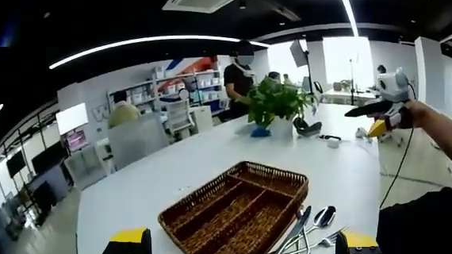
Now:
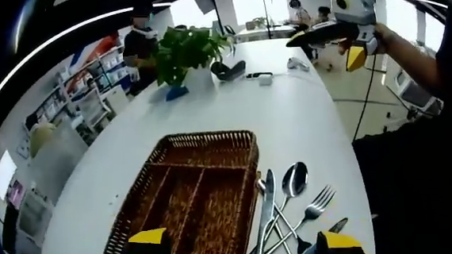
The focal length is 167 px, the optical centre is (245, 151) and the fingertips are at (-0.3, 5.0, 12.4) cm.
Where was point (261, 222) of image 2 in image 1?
[289, 235]
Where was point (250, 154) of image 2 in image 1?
[299, 189]
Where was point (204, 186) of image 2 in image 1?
[261, 202]
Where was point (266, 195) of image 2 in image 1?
[300, 220]
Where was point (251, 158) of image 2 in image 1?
[300, 193]
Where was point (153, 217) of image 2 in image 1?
[214, 208]
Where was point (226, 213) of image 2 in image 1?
[268, 222]
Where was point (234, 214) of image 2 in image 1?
[272, 224]
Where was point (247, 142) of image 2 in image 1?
[301, 183]
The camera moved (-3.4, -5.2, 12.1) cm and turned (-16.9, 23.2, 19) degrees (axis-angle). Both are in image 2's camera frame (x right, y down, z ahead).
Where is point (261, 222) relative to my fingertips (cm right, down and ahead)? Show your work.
Match in image 1: (289, 235)
Lens distortion: too large to triangulate
Depth by eye ≈ 25.4 cm
Right of the camera ≈ 2.5 cm
Down from the camera ≈ 11.5 cm
From the fingertips = (right, down, depth) − fingertips = (2.5, 11.5, 25.4) − (-0.3, 5.0, 12.4) = (2.8, 6.5, 13.0) cm
Between the fingers? no
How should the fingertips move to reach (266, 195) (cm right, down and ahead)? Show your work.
Match in image 1: (300, 220)
Lens distortion: too large to triangulate
Depth by eye ≈ 28.7 cm
Right of the camera ≈ 3.6 cm
Down from the camera ≈ 7.8 cm
From the fingertips = (right, down, depth) − fingertips = (3.6, 7.8, 28.7) − (-0.3, 5.0, 12.4) = (3.9, 2.8, 16.3) cm
Between the fingers? no
